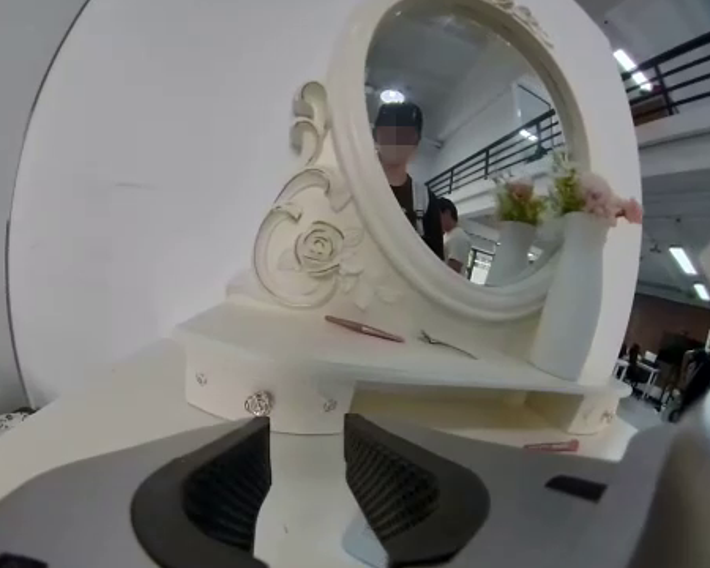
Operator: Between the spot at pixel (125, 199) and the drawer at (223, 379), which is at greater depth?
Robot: spot at pixel (125, 199)
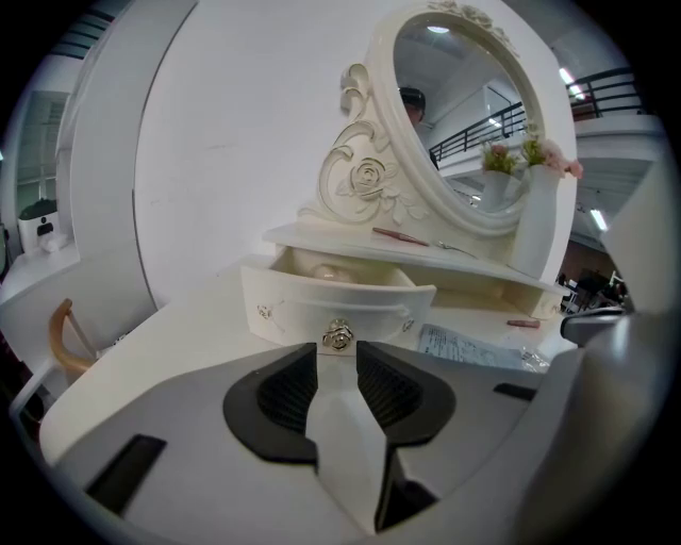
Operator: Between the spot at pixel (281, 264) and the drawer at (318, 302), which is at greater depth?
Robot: spot at pixel (281, 264)
